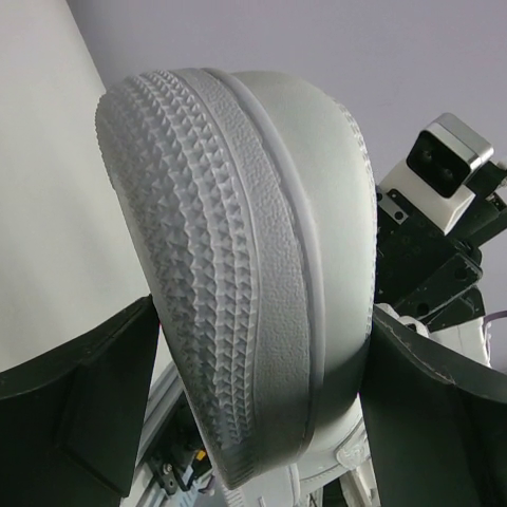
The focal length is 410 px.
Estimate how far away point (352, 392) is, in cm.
10.8
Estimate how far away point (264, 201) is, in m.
0.075
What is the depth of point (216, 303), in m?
0.075
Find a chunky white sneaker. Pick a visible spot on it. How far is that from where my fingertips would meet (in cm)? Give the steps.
Where the fingertips would meet: pixel (253, 307), depth ~ 14.9 cm
Chunky white sneaker: pixel (241, 173), depth ~ 7.5 cm
Forward = object depth - fingertip depth = 7.5 - 14.9 = -7.4 cm
Right of the fingertips ~ -0.3 cm
Down from the fingertips ~ -3.4 cm
Straight-line distance = sqrt(forward**2 + right**2 + down**2) = sqrt((-7.4)**2 + (-0.3)**2 + (-3.4)**2) = 8.1 cm
